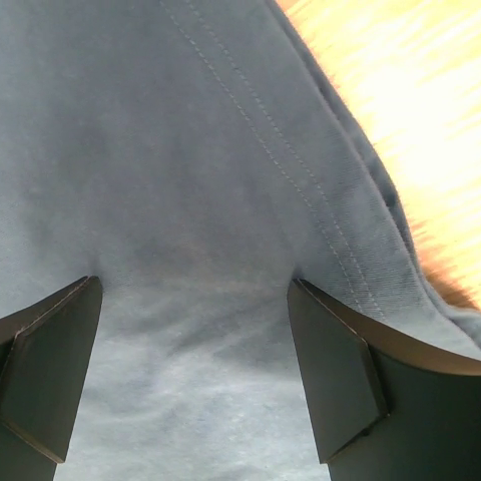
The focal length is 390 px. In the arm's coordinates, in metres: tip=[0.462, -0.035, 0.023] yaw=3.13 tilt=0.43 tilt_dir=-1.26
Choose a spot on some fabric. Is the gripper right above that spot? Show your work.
Fabric: at (162, 147)
Spot straight below the gripper: (192, 285)
Gap right in the image: about -0.010 m
Gap up in the image: about 0.052 m
Image right, in the arm's axes = (cos(yaw), sin(yaw)) = (cos(3.13), sin(3.13)) = (-1.000, 0.012)
Image up, in the arm's axes = (-sin(yaw), cos(yaw)) = (-0.012, -1.000)
Move = gap right * image right + gap up * image up = -0.010 * (-1.000, 0.012) + 0.052 * (-0.012, -1.000) = (0.009, -0.052) m
Target = tip + move = (0.462, -0.035) + (0.009, -0.052) = (0.471, -0.087) m
Length of the move = sqrt(0.009^2 + (-0.052)^2) = 0.053 m
Lined up (within 0.02 m)? 0.053 >= 0.02, so no
